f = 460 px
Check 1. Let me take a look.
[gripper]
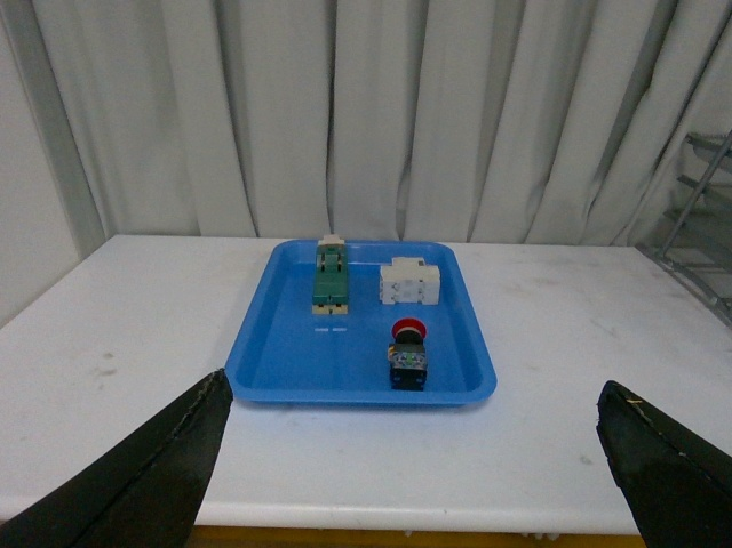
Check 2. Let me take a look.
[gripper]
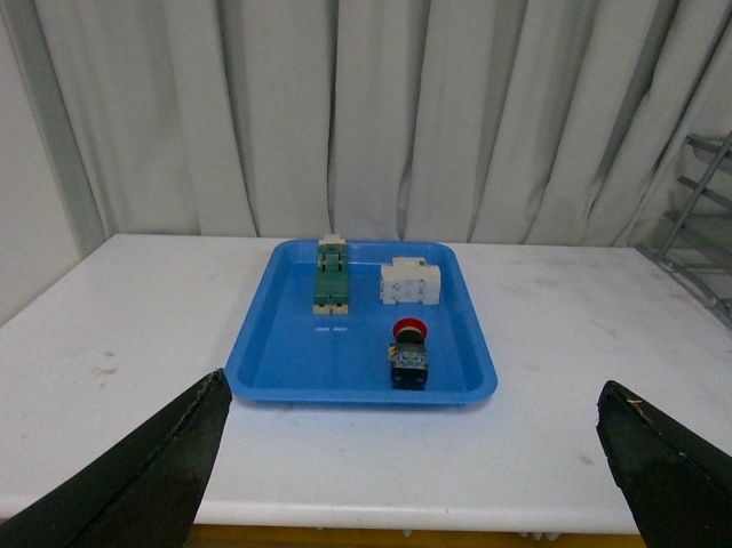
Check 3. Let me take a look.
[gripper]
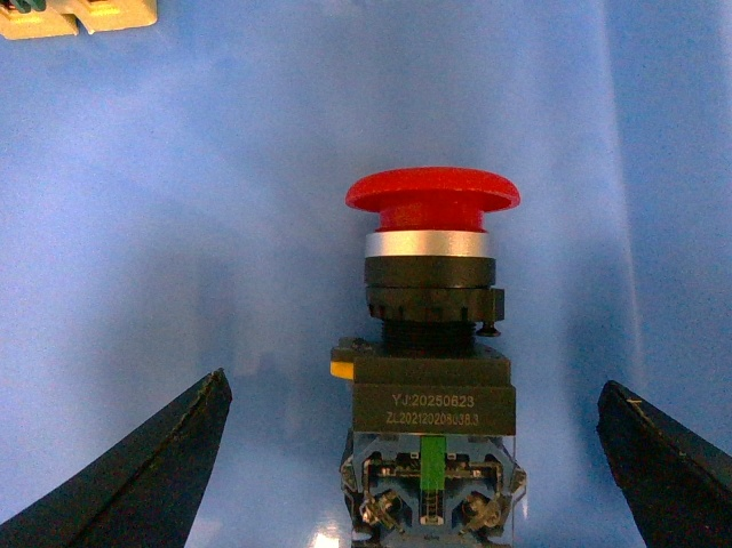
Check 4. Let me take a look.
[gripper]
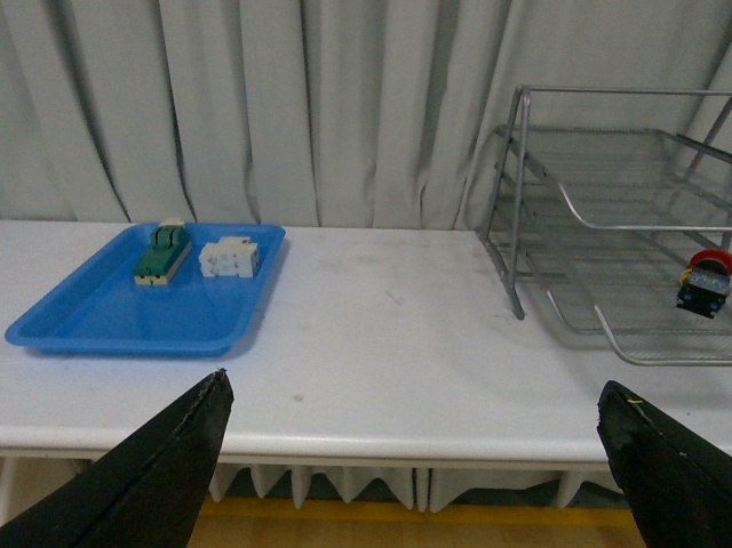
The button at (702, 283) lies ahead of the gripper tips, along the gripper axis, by 29.0cm.
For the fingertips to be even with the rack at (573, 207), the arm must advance 35.8cm.
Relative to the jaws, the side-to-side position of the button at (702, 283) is 31.0cm to the right.
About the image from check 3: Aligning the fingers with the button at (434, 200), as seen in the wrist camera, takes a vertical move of 3.8cm up.
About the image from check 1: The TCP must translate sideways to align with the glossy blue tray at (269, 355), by 11.6cm to the left.
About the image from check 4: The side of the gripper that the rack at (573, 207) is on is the right.
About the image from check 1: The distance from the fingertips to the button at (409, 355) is 36.7cm.
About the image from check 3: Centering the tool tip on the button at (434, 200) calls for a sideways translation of 0.5cm to the right.
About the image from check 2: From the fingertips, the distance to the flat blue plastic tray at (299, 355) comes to 42.3cm.
